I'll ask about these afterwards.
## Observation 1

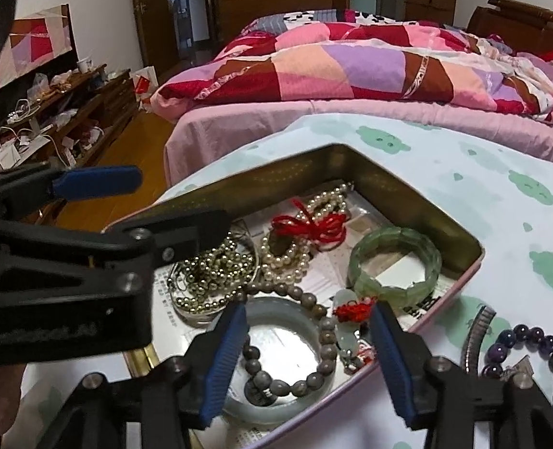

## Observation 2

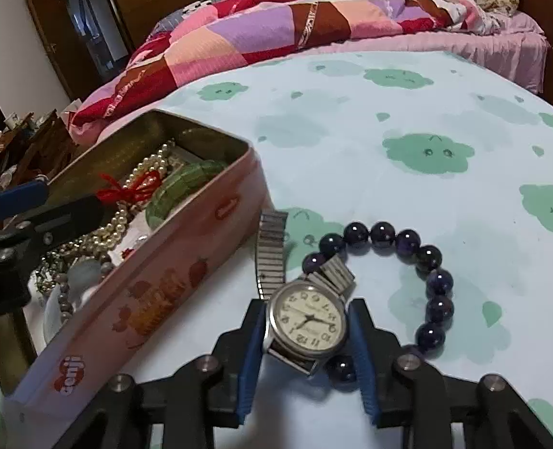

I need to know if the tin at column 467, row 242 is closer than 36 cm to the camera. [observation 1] yes
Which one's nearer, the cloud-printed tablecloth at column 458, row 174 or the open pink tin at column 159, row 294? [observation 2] the open pink tin
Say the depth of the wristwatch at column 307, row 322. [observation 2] approximately 10.8 cm
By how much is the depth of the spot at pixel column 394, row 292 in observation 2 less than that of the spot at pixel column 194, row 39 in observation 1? 390.2 cm
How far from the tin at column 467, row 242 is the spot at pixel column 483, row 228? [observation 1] approximately 8.3 cm
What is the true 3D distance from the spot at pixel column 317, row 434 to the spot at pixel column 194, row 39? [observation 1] approximately 520.9 cm
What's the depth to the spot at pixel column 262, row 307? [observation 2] approximately 11.1 cm
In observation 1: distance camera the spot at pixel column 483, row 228 approximately 21.1 cm
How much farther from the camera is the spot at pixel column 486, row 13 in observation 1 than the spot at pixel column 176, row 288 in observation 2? 141.2 cm
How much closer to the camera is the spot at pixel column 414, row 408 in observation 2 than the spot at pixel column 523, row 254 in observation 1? 13.2 cm
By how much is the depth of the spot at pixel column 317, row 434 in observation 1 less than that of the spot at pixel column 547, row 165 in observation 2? 2.4 cm
